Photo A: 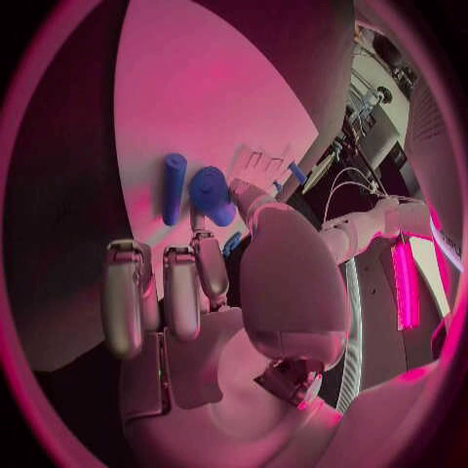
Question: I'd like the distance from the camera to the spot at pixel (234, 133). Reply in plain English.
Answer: About 10.5 centimeters.

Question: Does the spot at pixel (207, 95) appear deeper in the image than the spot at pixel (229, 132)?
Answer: no

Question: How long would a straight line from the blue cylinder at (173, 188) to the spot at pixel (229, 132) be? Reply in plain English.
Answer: Just about 6.2 centimeters.

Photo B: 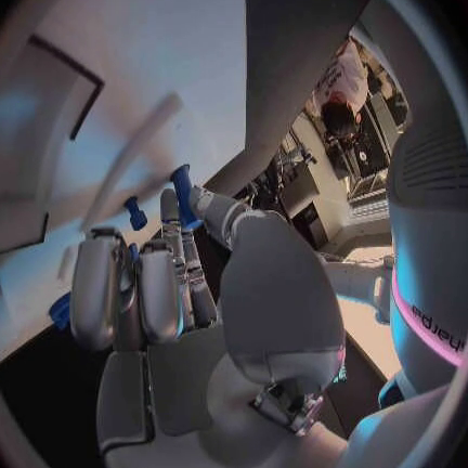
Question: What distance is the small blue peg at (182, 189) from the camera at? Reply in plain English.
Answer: The small blue peg at (182, 189) sits about 11.6 centimeters away.

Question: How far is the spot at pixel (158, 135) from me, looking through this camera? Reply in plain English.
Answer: The depth is 7.6 centimeters.

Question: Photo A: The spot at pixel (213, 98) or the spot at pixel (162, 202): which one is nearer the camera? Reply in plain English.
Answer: the spot at pixel (213, 98)

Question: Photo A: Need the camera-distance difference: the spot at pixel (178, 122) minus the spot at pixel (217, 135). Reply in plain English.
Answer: Close to -2.9 centimeters.

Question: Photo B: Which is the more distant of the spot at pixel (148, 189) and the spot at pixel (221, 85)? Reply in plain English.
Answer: It's the spot at pixel (148, 189).

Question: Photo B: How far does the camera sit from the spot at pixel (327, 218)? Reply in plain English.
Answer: 263.4 centimeters, roughly.

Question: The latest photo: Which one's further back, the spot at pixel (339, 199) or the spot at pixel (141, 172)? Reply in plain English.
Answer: The spot at pixel (339, 199) is the farther one.

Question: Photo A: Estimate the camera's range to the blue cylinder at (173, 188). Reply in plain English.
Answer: Maybe 8.2 centimeters.

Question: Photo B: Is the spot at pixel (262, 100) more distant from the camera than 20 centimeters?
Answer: no

